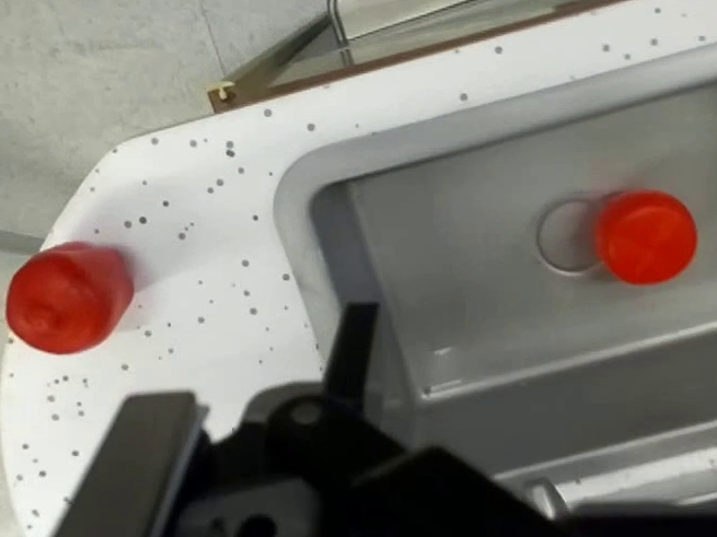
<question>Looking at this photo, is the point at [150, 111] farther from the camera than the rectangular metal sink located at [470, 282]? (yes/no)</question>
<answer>Yes</answer>
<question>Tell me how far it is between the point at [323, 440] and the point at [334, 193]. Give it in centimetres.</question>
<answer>27.9 cm</answer>
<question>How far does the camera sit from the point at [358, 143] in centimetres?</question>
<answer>32.9 cm</answer>
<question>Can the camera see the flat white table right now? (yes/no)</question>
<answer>Yes</answer>
